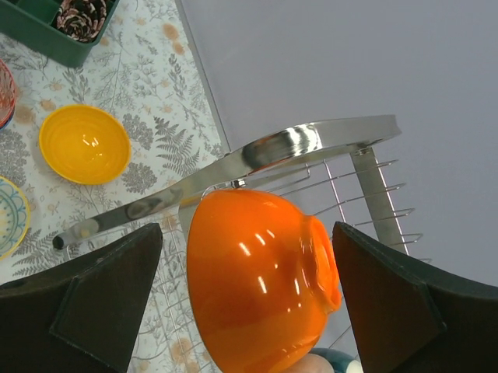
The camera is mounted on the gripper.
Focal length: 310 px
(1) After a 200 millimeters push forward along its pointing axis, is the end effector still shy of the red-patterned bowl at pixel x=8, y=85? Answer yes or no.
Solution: Yes
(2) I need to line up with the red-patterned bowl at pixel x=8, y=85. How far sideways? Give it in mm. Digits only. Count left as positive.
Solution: 301
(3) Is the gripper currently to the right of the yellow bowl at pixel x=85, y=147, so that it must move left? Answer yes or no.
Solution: Yes
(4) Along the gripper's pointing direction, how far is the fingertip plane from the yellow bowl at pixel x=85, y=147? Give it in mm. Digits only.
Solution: 283
